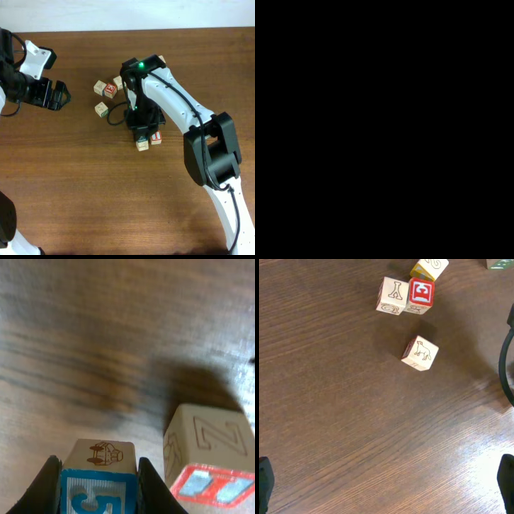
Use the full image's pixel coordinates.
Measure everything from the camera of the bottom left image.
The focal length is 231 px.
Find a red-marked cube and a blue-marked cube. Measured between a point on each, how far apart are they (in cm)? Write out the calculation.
Red-marked cube: pixel (216, 454), depth ≈ 8.5 cm
Blue-marked cube: pixel (100, 480), depth ≈ 7.8 cm
Gap across the image ≈ 4.4 cm
Depth gap = 8.5 - 7.8 = 0.7 cm
Total distance = √(gap across the image² + depth gap²) = √(4.4² + 0.7²) = 4.5 cm
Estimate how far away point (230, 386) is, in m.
0.093
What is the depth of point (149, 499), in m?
0.067
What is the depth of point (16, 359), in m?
0.101
